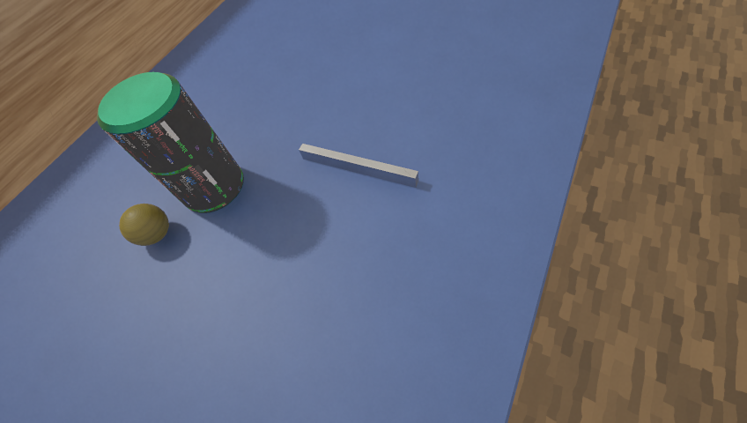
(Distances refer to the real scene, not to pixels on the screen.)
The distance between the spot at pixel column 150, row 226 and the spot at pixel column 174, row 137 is 96 mm.
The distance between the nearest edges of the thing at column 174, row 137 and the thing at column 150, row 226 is 17 mm.
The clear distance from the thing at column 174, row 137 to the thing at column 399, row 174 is 63 mm.
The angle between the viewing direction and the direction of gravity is 32°.
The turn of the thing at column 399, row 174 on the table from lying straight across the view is 22°.
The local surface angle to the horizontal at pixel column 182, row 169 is 90°.
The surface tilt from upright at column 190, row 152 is 0°.
